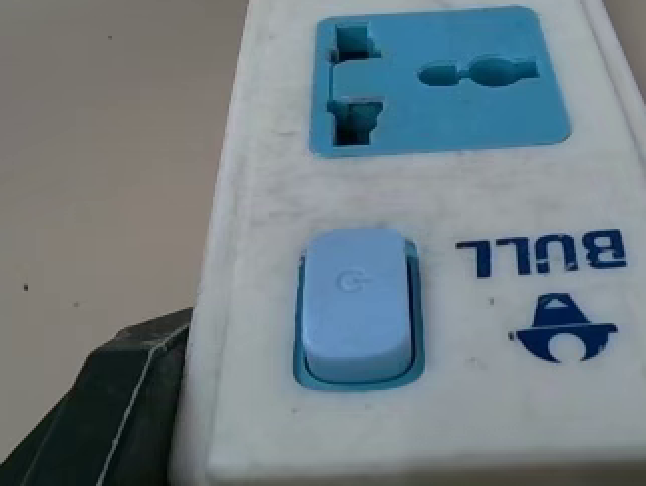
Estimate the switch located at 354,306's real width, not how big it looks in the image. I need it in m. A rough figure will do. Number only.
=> 0.01
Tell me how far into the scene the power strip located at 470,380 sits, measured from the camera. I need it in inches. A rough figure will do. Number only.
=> 3
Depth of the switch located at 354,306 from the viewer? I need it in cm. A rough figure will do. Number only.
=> 8
